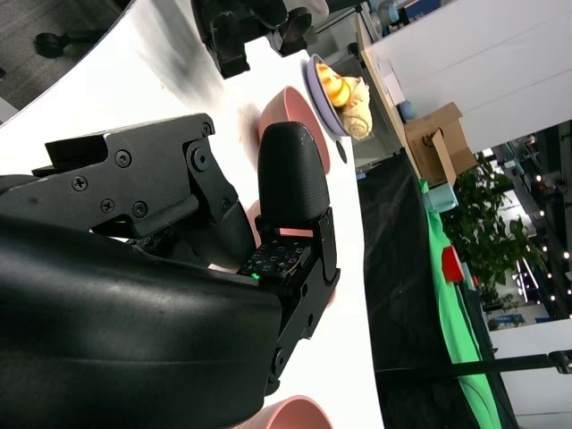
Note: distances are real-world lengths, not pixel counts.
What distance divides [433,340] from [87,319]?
88.5 centimetres

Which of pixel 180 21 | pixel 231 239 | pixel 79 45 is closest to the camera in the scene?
pixel 231 239

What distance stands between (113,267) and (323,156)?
42.5cm

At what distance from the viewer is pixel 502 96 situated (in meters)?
1.923

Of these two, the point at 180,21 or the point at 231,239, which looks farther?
the point at 180,21

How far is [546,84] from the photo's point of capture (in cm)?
188.5

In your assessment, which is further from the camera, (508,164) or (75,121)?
(508,164)

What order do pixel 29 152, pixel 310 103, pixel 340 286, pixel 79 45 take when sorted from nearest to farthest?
pixel 29 152 < pixel 340 286 < pixel 310 103 < pixel 79 45

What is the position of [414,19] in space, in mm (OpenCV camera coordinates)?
(611, -959, 1693)

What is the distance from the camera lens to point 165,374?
0.213ft

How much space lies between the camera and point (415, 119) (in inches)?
76.89

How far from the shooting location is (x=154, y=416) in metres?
0.064

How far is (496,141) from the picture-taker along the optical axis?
210.4 centimetres

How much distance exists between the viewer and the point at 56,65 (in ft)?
2.964

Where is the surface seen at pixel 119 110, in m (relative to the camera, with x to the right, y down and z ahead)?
(-0.117, -0.074, 0.242)

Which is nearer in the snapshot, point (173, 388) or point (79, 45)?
point (173, 388)

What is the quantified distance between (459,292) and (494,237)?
249.5cm

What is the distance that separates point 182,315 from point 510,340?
1880mm

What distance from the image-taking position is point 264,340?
0.087m

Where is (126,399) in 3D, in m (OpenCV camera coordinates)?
(-0.028, 0.032, 0.060)

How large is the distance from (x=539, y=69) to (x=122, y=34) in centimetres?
222.3

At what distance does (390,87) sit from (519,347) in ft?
4.341

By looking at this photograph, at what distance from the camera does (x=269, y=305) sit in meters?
0.090
